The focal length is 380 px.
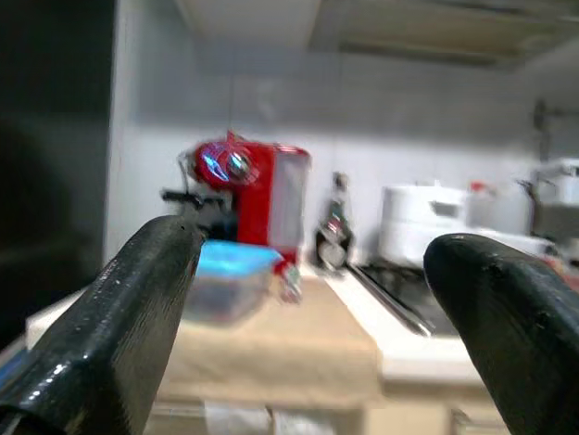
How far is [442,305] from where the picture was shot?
0.329 feet

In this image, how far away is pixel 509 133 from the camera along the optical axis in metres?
1.004

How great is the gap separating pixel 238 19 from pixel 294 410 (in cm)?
78.5

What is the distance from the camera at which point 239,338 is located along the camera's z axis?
16.68 inches

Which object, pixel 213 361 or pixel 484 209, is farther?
pixel 484 209

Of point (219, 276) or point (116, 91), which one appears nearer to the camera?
point (219, 276)

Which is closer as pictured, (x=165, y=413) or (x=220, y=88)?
(x=165, y=413)

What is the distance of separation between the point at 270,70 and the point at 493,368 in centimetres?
97.2

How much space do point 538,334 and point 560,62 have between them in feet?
3.707

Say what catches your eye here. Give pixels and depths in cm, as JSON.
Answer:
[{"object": "red coffee machine", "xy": [246, 192], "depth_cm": 75.5}]

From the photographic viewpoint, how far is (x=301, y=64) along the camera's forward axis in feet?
3.148

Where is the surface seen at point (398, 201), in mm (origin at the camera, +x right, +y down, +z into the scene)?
(229, -34, 795)

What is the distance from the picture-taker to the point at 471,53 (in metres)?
0.908

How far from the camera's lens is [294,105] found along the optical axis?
0.965m

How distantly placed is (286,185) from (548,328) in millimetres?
719

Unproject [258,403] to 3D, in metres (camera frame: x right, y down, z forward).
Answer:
(-0.035, 0.203, 0.414)

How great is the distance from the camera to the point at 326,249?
33.82 inches

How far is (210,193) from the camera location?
833 mm
